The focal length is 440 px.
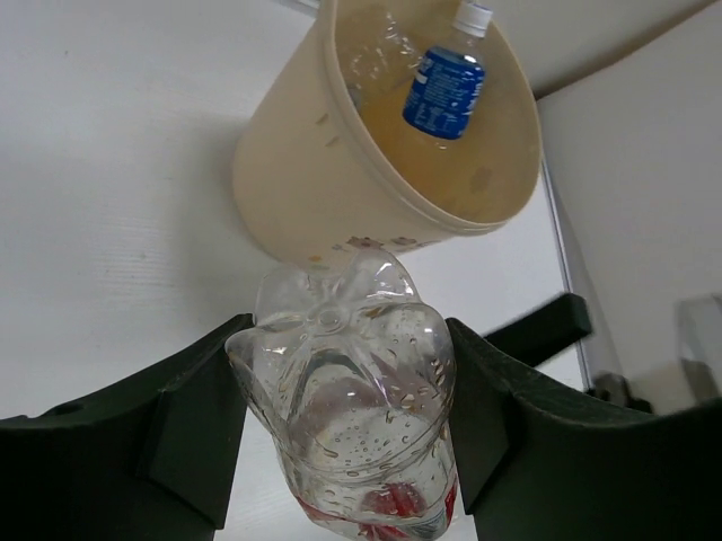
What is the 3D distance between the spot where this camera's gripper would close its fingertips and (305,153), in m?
0.220

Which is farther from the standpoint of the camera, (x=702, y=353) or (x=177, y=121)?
(x=702, y=353)

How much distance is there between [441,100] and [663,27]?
0.674 m

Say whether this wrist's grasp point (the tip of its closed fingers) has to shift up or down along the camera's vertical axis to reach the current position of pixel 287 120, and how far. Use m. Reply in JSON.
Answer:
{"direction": "up", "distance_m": 0.139}

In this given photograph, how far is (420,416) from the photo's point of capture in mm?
136

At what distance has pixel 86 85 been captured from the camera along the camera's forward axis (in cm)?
42.0

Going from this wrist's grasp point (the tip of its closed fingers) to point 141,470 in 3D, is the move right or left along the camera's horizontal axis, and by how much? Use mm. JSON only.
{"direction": "left", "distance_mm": 32}

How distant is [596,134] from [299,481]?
3.130ft

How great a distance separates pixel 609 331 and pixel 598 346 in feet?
0.118

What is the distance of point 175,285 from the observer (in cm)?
42.8

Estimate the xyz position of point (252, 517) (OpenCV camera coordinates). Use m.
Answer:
(-0.108, 0.233, 0.423)

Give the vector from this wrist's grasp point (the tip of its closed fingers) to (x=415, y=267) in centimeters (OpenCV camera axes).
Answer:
(7.8, -2.9, 47.1)

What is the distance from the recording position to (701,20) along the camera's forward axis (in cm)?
76.0

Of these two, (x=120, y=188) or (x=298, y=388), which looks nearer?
(x=298, y=388)

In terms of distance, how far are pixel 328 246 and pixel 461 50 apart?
220 millimetres

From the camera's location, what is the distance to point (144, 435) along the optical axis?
76 mm

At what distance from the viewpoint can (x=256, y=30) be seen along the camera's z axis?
21.74 inches

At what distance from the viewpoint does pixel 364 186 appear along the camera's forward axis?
0.311 m

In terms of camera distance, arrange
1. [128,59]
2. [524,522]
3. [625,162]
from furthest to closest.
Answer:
[625,162] → [128,59] → [524,522]

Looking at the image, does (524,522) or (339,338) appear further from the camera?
(339,338)

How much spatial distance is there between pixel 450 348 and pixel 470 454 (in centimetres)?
3.0

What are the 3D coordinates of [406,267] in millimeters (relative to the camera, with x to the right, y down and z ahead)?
(58, -13, 609)

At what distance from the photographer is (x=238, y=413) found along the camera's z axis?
0.127m

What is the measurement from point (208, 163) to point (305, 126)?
196 mm

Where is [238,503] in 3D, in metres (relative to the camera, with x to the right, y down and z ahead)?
(-0.120, 0.217, 0.419)

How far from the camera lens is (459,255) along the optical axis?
680 millimetres

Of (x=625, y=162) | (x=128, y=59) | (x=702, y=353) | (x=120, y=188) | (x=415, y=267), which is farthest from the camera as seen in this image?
(x=625, y=162)
